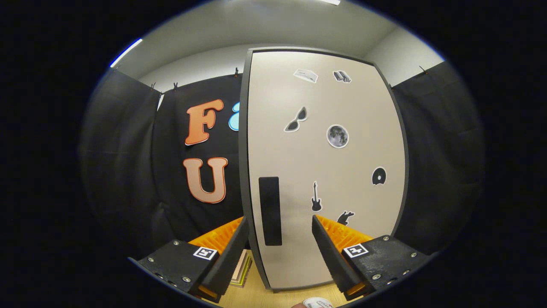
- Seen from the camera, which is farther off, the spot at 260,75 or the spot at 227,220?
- the spot at 227,220
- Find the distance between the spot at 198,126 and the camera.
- 73.6 centimetres
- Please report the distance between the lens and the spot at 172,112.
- 75.9 centimetres
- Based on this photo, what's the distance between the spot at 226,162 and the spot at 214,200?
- 25.1 centimetres
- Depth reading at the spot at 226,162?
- 68.8 centimetres
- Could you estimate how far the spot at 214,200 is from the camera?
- 67.6 centimetres
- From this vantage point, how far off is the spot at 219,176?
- 68.3 centimetres
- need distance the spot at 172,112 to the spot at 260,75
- 94.4 centimetres
